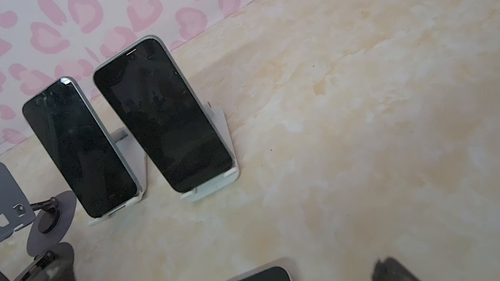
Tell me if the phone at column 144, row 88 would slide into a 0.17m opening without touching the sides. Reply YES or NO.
YES
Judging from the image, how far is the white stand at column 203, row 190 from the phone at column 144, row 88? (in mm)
Close to 117mm.
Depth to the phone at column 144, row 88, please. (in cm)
That's 28.1cm.
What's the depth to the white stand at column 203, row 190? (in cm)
I'd estimate 32.3cm.
